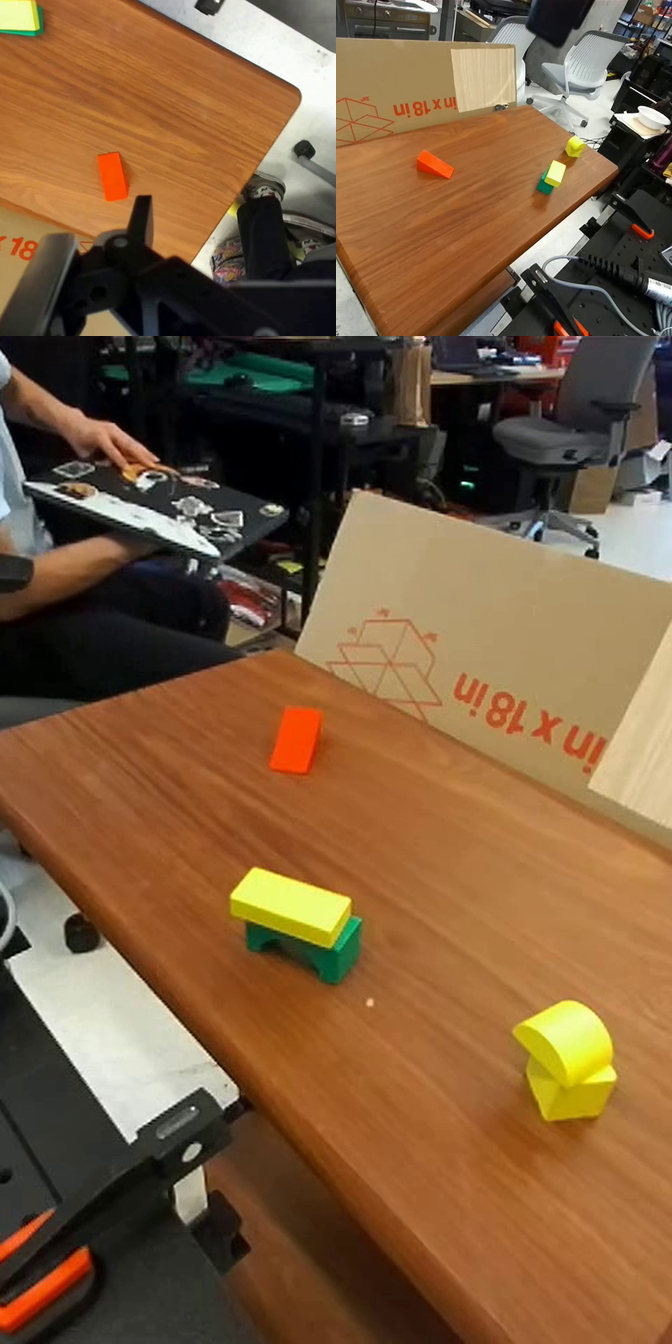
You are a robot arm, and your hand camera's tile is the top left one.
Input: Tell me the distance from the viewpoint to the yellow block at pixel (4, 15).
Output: 14.1 in
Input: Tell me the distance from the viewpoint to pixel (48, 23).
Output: 15.9 in
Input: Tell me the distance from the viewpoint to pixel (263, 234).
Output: 42.4 in
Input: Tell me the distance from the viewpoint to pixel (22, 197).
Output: 20.3 in
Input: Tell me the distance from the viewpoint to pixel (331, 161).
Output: 49.6 in
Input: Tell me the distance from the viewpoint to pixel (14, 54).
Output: 16.6 in
